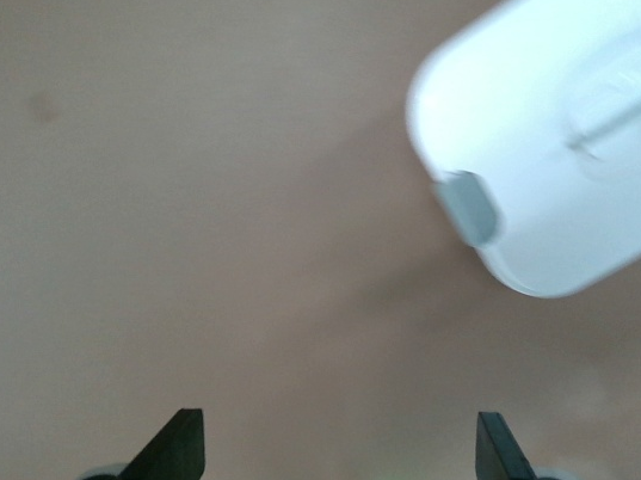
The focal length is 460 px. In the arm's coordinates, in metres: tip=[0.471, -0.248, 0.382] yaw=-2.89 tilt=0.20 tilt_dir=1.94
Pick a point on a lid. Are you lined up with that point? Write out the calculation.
Lid: pixel (578, 123)
Spot straight below the gripper: (353, 205)
Error right in the image ≈ 0.187 m
Error up in the image ≈ 0.092 m
Image right, in the arm's axes = (cos(yaw), sin(yaw)) = (cos(-2.89), sin(-2.89)) = (-0.969, -0.249)
Image up, in the arm's axes = (-sin(yaw), cos(yaw)) = (0.249, -0.969)
Move = error right × image right + error up × image up = 0.187 × (-0.969, -0.249) + 0.092 × (0.249, -0.969) = (-0.158, -0.136) m
Goal = tip + move = (0.471, -0.248) + (-0.158, -0.136) = (0.313, -0.384) m
Distance to move = √((-0.158)² + (-0.136)²) = 0.208 m
Lined up (within 0.02 m)? 0.208 ≥ 0.02, so no
